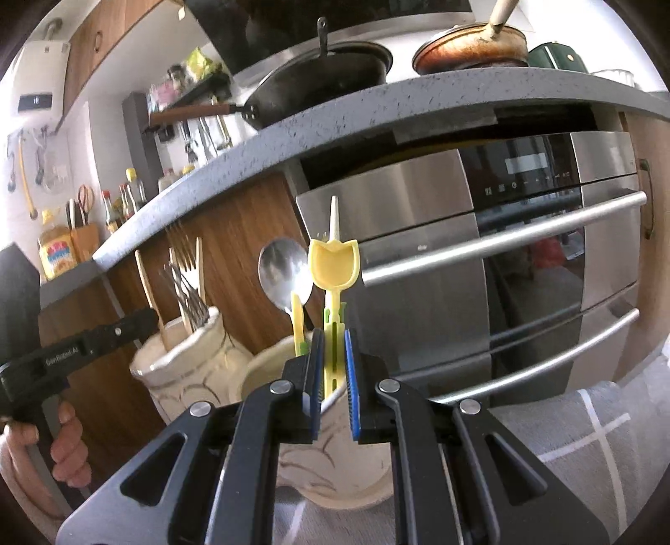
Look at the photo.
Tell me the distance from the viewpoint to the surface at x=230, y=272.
0.34m.

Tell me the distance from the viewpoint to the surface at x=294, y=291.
0.17m.

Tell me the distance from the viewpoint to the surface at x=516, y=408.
0.15m.

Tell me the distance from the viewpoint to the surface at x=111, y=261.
0.34m.

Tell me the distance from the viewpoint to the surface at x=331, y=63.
0.35m.

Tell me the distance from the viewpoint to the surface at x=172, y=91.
0.64m.

